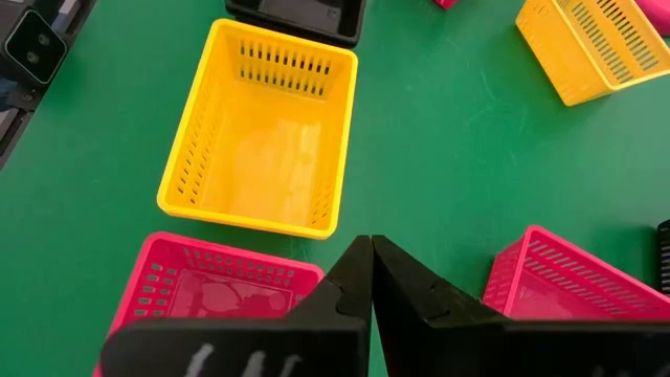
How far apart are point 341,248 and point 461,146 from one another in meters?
0.16

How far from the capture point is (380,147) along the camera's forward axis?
1.058ft

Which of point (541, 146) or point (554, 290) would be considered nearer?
point (554, 290)

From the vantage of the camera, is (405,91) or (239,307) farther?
(405,91)

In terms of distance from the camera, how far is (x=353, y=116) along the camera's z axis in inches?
12.90

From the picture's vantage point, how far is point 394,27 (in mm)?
374

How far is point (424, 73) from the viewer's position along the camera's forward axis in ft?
1.18

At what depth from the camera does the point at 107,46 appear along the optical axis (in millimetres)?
302

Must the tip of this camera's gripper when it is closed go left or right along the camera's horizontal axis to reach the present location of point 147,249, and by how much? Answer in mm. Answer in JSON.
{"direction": "left", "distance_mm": 122}

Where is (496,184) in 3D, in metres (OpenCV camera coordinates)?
(0.159, -0.004, 0.333)

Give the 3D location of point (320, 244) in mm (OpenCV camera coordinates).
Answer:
(-13, 47, 283)

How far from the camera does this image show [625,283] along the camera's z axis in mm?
262

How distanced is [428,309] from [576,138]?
1.329 feet

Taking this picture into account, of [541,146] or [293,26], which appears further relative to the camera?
[541,146]

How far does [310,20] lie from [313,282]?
0.27 m

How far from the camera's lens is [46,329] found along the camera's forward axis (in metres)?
0.23

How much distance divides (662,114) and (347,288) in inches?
20.91

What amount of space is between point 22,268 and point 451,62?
0.42 metres

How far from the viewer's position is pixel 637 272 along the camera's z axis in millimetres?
329

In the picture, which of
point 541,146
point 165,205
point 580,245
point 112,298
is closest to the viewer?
point 165,205

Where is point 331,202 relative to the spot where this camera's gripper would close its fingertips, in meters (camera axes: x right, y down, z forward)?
(-0.014, -0.009, 0.124)

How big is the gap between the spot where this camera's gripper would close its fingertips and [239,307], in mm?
176

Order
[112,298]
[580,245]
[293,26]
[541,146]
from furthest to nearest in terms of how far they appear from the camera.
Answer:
[541,146], [580,245], [293,26], [112,298]

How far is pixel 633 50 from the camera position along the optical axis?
15.10 inches

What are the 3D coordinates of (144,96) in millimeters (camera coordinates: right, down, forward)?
(-168, -81, 294)

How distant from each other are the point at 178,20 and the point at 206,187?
7.02 inches

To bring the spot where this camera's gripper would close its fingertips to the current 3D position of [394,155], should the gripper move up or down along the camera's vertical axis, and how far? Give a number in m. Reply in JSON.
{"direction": "up", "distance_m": 0.050}
